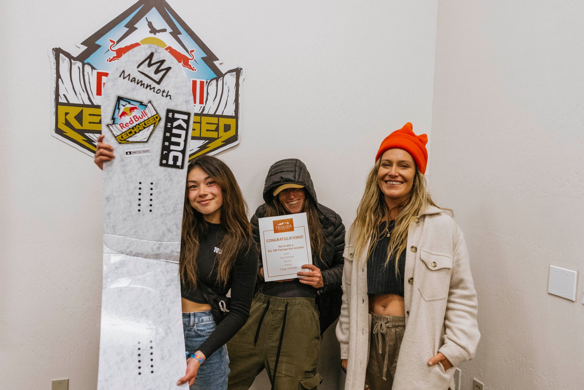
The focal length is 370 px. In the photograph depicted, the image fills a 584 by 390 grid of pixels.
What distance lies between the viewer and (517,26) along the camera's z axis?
5.14 feet

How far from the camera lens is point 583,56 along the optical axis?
128 centimetres

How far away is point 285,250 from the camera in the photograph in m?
1.61

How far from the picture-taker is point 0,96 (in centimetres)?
165

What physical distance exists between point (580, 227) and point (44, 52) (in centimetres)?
230

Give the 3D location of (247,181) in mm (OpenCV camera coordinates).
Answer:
(-236, -69, 1936)

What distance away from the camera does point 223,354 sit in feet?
4.09

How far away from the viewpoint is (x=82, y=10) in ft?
5.59

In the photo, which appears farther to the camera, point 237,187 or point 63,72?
point 63,72

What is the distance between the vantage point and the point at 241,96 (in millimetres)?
1885

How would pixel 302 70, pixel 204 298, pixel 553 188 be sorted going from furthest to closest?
pixel 302 70 > pixel 553 188 > pixel 204 298

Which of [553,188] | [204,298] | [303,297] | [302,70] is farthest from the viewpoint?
[302,70]

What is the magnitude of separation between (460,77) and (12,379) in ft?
8.70

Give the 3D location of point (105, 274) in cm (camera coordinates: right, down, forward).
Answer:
(-55, 24, 109)

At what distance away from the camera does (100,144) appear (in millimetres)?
1062

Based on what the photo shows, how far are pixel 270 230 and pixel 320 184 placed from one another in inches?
21.3

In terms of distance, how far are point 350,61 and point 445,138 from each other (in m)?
0.67

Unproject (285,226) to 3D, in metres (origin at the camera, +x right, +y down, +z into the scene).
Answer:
(-0.03, 0.14, 1.62)

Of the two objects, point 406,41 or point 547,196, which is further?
point 406,41

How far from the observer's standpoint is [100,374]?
1.02 m

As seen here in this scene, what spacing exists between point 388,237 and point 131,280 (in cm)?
91

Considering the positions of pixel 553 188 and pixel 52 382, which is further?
pixel 52 382

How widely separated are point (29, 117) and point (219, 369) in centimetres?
141
